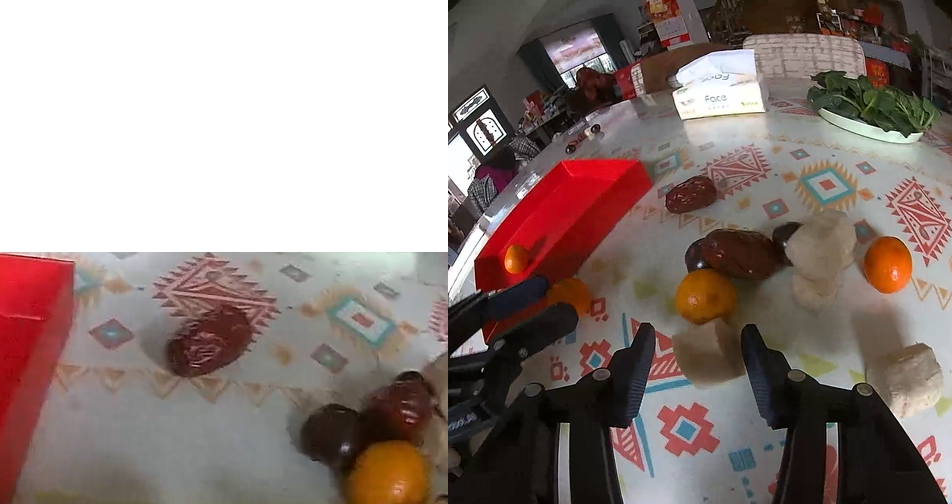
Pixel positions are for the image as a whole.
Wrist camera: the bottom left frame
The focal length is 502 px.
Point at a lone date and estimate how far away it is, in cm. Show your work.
Pixel: (210, 342)
Edge pixels: (196, 317), (224, 367)
Apparent size = √((224 − 196)² + (367 − 317)²) = 57 px
Actual size ≈ 2.6 cm
Distance = focal length × actual size / apparent size = 502 × 2.6 / 57 = 22.9 cm
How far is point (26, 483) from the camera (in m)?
0.172
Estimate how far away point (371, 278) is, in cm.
32.9
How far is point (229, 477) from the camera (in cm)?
18.7
